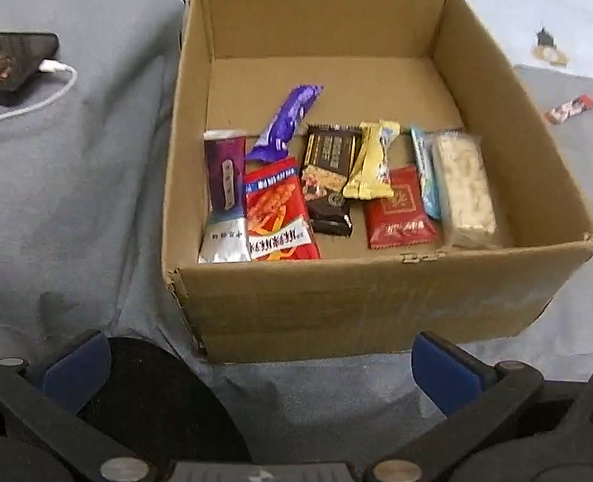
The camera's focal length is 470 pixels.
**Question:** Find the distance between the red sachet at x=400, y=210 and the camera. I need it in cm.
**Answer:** The depth is 37.3 cm.

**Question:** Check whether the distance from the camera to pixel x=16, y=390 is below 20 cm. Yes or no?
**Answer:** Yes.

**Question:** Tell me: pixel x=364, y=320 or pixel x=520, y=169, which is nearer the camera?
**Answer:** Pixel x=364, y=320 is in front.

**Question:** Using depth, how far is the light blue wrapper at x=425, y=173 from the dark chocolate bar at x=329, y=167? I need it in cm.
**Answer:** My estimate is 8.7 cm.

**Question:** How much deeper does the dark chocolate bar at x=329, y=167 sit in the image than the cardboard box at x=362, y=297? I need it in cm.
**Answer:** My estimate is 11.4 cm.

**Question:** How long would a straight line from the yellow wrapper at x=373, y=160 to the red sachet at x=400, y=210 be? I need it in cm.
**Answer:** Around 4.6 cm, point to point.

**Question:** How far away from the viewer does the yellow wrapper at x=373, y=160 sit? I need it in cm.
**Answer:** 37.4 cm, roughly.

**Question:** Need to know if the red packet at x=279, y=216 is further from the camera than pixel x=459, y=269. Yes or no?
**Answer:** Yes.

